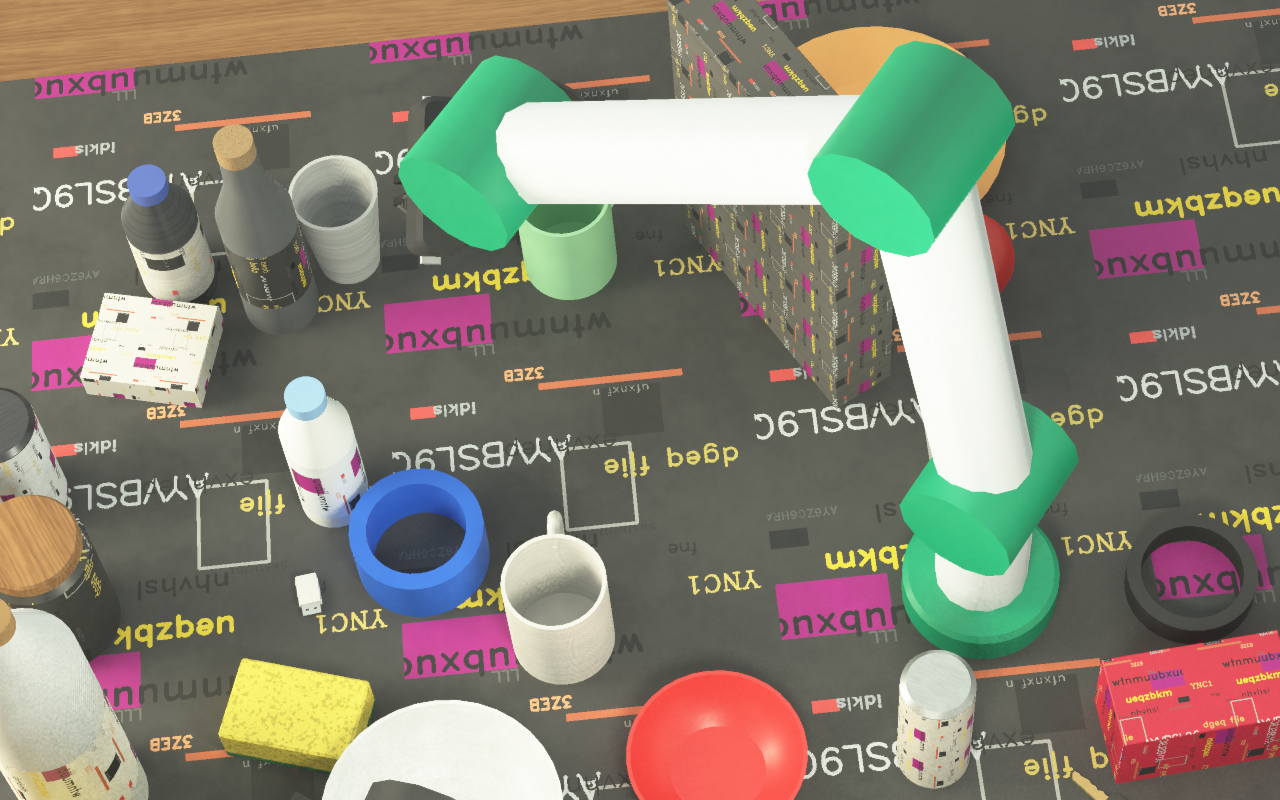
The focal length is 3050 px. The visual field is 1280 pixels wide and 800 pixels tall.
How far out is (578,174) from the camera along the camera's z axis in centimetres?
196.8

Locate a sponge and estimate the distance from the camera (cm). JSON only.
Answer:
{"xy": [294, 715], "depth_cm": 223.5}

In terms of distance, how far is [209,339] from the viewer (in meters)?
2.409

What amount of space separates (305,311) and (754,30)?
466mm

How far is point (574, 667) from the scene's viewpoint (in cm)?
225.3

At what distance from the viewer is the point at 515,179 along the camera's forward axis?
6.571ft

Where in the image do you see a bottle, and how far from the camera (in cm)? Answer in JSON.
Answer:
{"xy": [262, 238], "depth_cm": 231.8}

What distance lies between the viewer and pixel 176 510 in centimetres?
236.7

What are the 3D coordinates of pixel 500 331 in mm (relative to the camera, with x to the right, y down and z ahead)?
(-111, -55, 2430)

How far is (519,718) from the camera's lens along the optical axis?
226.5cm

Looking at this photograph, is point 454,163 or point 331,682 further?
point 331,682

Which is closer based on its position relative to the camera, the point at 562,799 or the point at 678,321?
the point at 562,799

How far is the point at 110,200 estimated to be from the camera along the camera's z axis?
2512 mm

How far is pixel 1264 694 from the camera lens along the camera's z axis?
2.163 meters

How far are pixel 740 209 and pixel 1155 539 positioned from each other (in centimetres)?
39.9

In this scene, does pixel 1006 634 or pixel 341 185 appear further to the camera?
pixel 341 185

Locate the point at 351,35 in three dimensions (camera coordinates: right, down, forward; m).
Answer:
(-0.318, -0.402, 3.365)

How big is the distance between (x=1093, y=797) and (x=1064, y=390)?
34.0 centimetres

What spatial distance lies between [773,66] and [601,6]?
1217 mm
